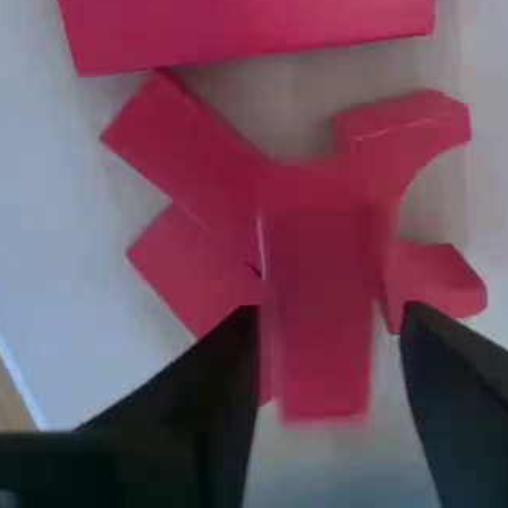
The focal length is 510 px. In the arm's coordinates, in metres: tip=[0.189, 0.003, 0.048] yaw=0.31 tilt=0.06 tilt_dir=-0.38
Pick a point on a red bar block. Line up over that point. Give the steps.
Red bar block: at (318, 315)
Going straight down, the gripper lands at: (325, 320)
Offset right in the image ≈ -0.002 m
Offset up in the image ≈ 0.002 m
Image right, in the arm's axes = (cos(yaw), sin(yaw)) = (cos(0.31), sin(0.31)) = (0.952, 0.305)
Image up, in the arm's axes = (-sin(yaw), cos(yaw)) = (-0.305, 0.952)
Move = offset right × image right + offset up × image up = -0.002 × (0.952, 0.305) + 0.002 × (-0.305, 0.952) = (-0.003, 0.001) m
Goal = tip + move = (0.189, 0.003) + (-0.003, 0.001) = (0.186, 0.004) m
Length of the move = √((-0.003)² + 0.001²) = 0.003 m
Lined up already (within 0.02 m)? 0.003 < 0.02, so yes
